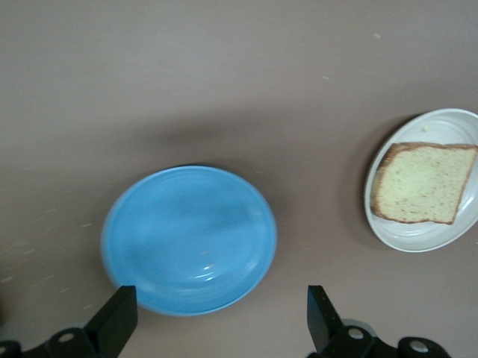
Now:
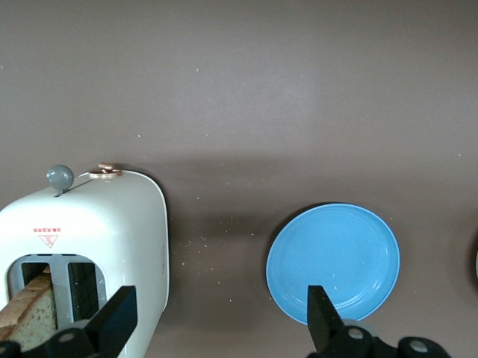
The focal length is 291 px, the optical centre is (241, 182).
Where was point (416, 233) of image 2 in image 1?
[291, 182]
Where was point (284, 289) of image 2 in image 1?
[145, 280]
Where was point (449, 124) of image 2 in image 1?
[302, 40]
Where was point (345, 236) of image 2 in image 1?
[204, 203]
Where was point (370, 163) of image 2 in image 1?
[212, 108]
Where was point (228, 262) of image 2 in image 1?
[69, 263]
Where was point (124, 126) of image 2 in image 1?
out of view
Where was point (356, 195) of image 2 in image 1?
[206, 152]
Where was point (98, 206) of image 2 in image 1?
out of view
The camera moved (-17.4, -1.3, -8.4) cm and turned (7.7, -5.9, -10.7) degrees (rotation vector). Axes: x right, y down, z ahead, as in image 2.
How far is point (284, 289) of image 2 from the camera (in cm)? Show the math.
Same point in image 1: (145, 280)
Lens distortion: small
With the camera's turn undone = (145, 280) rotated by (-7.7, 5.9, 10.7) degrees = (153, 304)
Shift in x = 153 - 284 = -131 px
Pixels from centre = 153 - 241 = -88 px
Depth = (focal length · move right - pixels from centre · move ahead) / shift = (291 · (-17.4) - (-88) · (-8.4)) / (-131) = (-5063.4 - 739.2) / (-131) = -5802.6 / (-131) = 44.3 cm
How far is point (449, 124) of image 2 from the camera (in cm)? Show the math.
Same point in image 1: (302, 40)
Lens distortion: small
With the camera's turn undone = (302, 40) rotated by (-7.7, 5.9, 10.7) degrees = (351, 98)
Shift in x = 351 - 449 = -98 px
Pixels from centre = 351 - 241 = 110 px
Depth = (focal length · move right - pixels from centre · move ahead) / shift = (291 · (-17.4) - 110 · (-8.4)) / (-98) = (-5063.4 - (-924)) / (-98) = -4139.4 / (-98) = 42.2 cm
